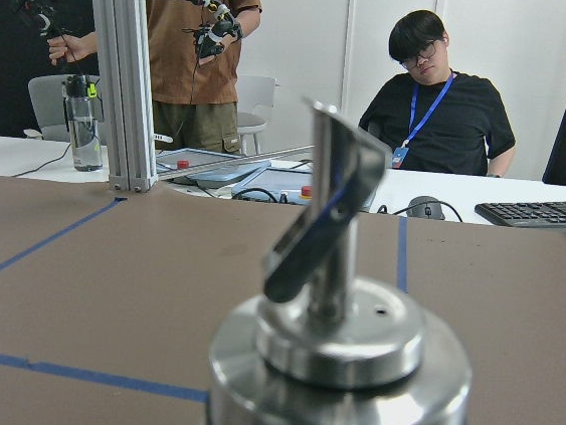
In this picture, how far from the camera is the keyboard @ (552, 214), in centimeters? 92.5 cm
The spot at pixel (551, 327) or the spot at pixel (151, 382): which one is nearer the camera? the spot at pixel (151, 382)
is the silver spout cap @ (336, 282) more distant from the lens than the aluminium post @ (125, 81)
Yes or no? no
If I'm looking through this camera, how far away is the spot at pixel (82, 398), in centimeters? 30.5 cm
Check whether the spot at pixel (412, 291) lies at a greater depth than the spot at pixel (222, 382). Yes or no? yes
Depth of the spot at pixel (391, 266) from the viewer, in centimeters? 49.9 cm
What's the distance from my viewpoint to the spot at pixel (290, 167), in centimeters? 124.2 cm
